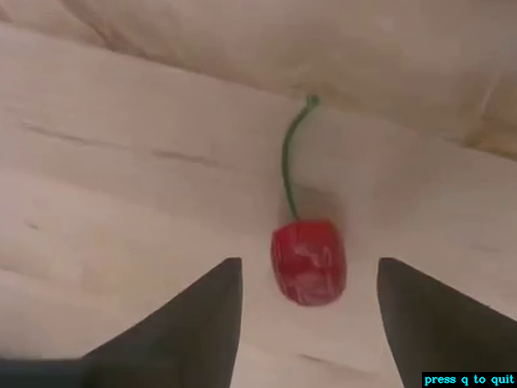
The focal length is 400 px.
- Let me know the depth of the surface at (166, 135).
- About 125 millimetres
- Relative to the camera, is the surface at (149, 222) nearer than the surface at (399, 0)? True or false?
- False
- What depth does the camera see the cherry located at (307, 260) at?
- About 114 millimetres
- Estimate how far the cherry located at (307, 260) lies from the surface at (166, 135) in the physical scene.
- About 57 millimetres
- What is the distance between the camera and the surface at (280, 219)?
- About 131 millimetres
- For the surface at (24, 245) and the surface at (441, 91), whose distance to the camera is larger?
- The surface at (24, 245)
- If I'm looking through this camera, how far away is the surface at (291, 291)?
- About 119 millimetres
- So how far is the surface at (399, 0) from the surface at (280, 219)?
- About 70 millimetres
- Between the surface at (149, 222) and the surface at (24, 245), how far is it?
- About 56 millimetres
